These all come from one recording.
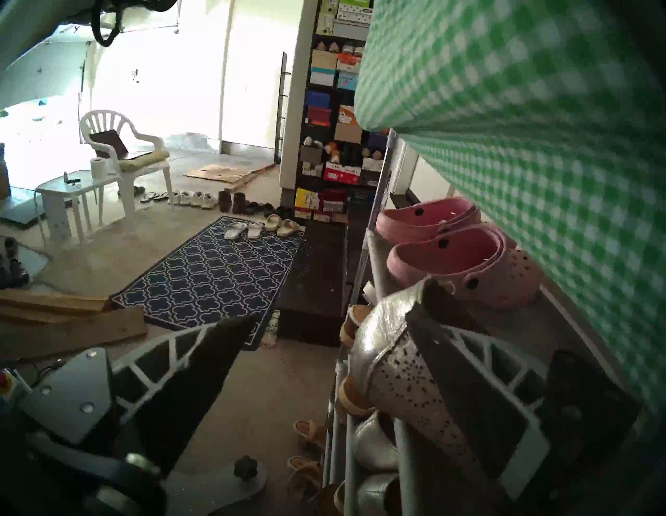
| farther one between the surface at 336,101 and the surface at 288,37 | the surface at 288,37 |
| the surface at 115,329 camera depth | 0.91 m |
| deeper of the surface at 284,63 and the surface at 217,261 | the surface at 284,63 |
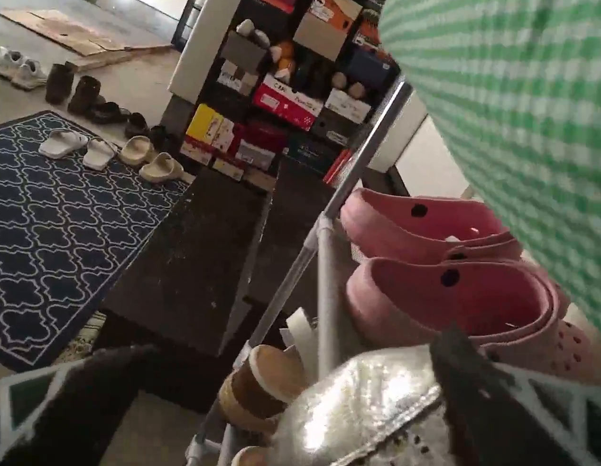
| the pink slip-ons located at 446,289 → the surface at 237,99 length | 1.81 m |
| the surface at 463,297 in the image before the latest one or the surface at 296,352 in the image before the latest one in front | the surface at 463,297 in the image before the latest one |
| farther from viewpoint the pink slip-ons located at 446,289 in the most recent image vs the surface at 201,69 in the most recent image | the surface at 201,69 in the most recent image |
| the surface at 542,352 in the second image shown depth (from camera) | 0.31 m |
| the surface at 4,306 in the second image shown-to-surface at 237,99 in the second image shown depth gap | 1.00 m |
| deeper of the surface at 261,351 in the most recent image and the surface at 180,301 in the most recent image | the surface at 180,301 in the most recent image |
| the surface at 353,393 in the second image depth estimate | 0.14 m |
